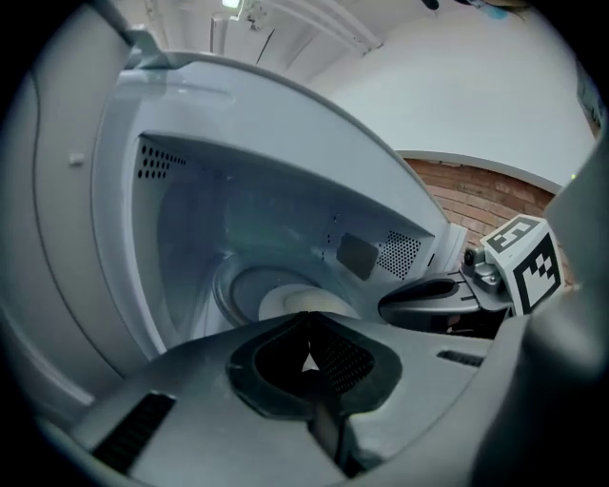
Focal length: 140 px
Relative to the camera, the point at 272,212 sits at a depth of 332 mm.
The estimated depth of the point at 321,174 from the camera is 59 mm.
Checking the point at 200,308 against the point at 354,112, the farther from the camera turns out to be the point at 354,112.
